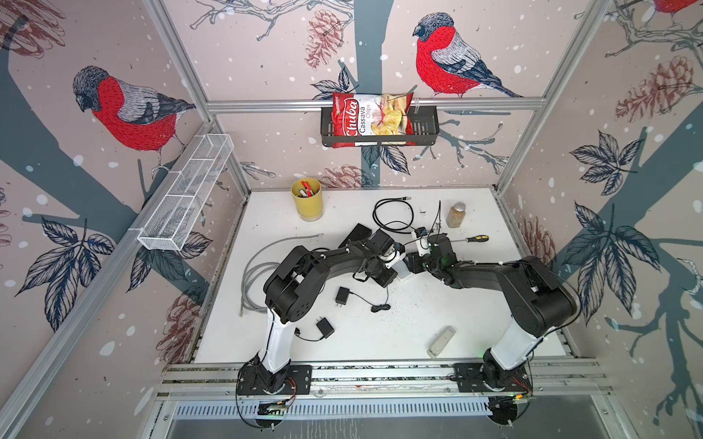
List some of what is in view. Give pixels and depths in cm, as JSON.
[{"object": "beige power strip", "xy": [441, 342], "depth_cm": 78.0}, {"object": "yellow pen cup", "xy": [308, 193], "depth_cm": 106.4}, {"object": "red cassava chips bag", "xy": [353, 115], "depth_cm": 89.1}]
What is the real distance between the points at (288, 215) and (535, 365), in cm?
100.1
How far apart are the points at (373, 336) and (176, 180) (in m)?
0.75
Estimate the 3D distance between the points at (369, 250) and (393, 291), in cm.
26.3
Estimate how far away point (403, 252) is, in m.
0.89
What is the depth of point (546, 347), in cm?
80.3
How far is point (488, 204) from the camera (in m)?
1.20
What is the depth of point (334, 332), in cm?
83.2
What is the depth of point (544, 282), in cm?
50.6
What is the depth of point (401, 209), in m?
1.16
